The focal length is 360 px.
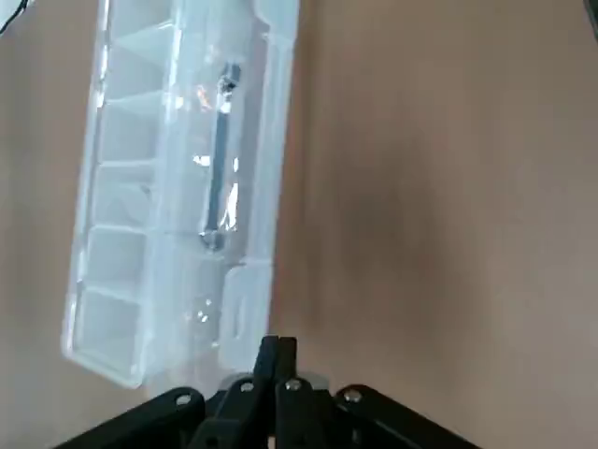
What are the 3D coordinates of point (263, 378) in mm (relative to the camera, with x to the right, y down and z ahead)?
(-12, 49, 117)

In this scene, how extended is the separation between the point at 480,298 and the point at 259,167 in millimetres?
190

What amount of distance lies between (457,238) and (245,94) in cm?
19.5

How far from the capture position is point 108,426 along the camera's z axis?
0.092 meters

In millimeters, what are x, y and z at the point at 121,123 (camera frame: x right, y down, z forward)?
(-166, -96, 334)

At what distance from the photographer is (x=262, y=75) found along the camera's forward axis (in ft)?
0.976

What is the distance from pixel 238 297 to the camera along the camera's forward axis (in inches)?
11.30

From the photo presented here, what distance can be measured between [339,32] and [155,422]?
1.025 feet

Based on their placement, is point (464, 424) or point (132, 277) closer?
point (464, 424)

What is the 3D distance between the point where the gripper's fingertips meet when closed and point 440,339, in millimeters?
144

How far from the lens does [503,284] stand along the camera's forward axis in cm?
23.3

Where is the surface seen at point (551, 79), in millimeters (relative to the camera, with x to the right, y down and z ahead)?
(159, -93, 226)

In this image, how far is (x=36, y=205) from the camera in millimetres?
566

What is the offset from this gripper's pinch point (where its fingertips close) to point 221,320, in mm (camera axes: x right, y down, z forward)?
(-54, 20, 132)

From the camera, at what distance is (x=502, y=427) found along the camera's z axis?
22.8cm

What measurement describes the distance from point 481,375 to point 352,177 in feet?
0.549

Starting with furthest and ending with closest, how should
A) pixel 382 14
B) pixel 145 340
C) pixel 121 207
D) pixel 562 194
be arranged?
pixel 121 207, pixel 382 14, pixel 145 340, pixel 562 194

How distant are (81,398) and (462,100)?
55.2cm

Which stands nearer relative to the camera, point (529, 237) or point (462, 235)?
point (529, 237)

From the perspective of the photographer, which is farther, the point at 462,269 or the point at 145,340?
the point at 145,340

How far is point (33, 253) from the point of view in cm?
56.1

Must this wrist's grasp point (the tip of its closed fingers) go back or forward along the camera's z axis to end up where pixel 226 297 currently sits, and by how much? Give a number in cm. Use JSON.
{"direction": "forward", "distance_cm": 13.3}

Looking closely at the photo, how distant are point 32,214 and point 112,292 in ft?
1.246

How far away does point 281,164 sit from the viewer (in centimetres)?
30.6

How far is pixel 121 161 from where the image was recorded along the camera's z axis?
1.062 ft

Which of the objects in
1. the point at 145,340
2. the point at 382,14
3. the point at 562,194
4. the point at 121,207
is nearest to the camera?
the point at 562,194

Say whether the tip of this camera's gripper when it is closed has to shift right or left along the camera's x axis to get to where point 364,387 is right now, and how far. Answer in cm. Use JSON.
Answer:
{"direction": "right", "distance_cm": 2.7}
